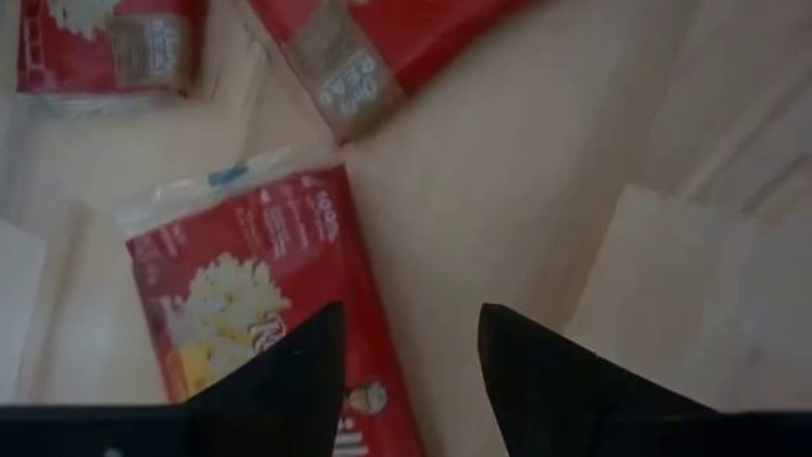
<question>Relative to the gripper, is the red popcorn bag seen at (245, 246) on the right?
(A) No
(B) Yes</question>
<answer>A</answer>
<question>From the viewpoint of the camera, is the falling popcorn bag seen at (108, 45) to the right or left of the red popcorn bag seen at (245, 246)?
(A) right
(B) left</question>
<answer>B</answer>
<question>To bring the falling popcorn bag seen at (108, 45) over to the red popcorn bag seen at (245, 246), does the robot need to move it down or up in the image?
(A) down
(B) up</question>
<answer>A</answer>
